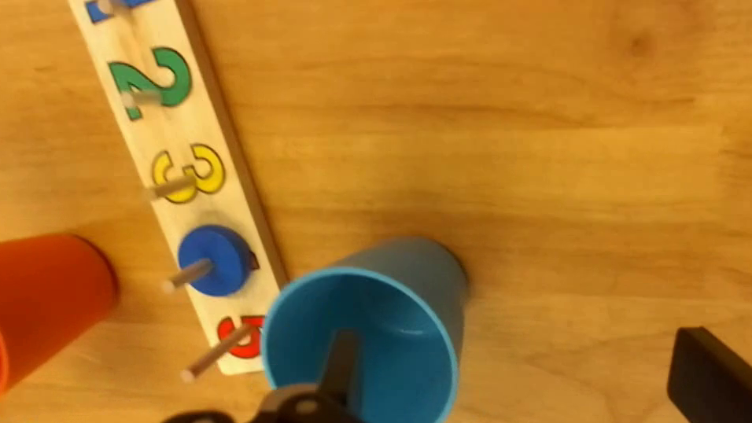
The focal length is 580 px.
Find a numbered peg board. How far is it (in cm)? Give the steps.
Pixel: (164, 135)
Edge pixels: (147, 191), (243, 157)
Size in pixels = √((243 − 147)² + (191 − 157)²) = 102 px
True size ≈ 4.8 cm
Distance = focal length × true size ÷ size in pixels = 580 × 4.8 ÷ 102 = 27.3 cm
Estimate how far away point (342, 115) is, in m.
0.270
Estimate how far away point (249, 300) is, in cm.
30.4
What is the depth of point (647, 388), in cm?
28.1
